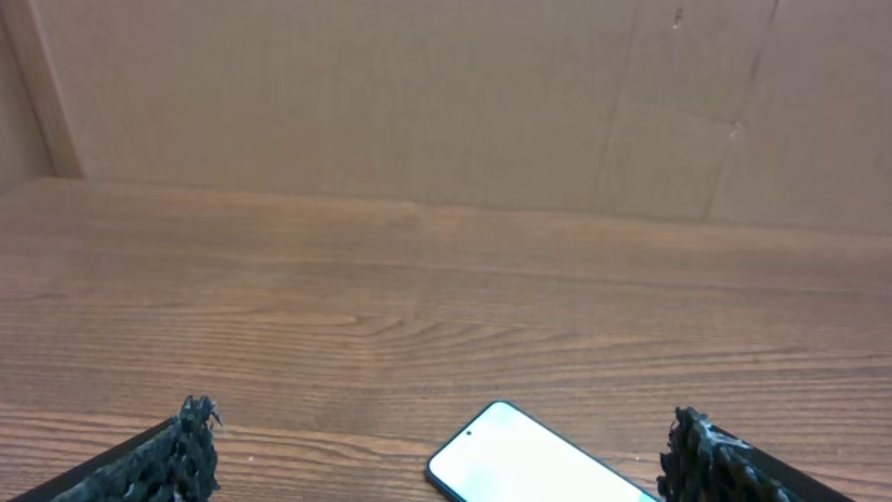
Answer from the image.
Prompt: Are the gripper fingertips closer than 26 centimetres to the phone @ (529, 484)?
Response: yes

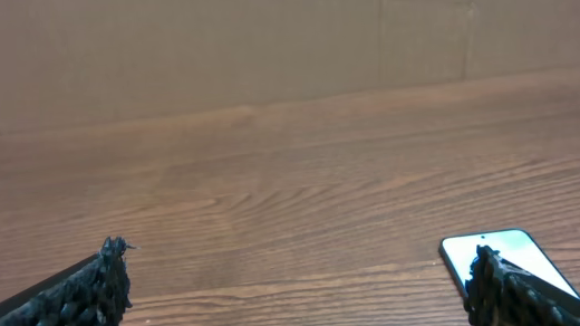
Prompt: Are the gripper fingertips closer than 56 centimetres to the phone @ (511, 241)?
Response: yes

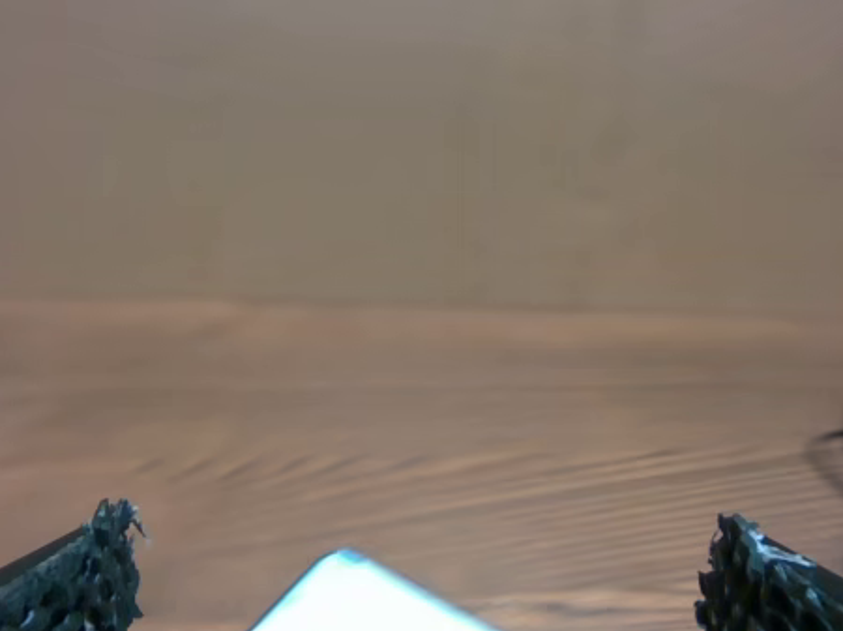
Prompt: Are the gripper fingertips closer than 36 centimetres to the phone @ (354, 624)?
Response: yes

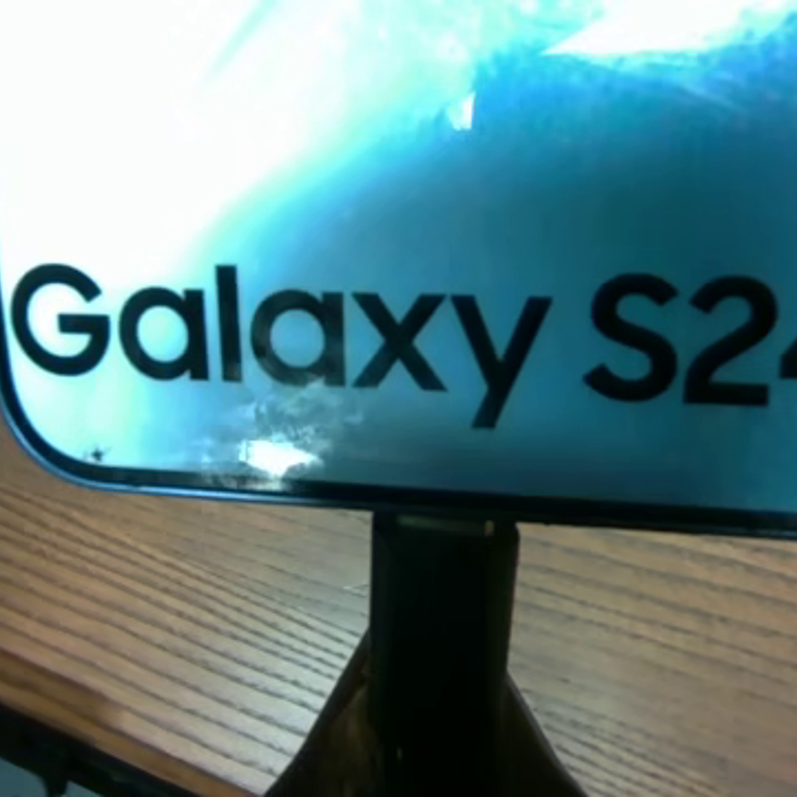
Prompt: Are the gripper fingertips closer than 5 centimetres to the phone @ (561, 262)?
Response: no

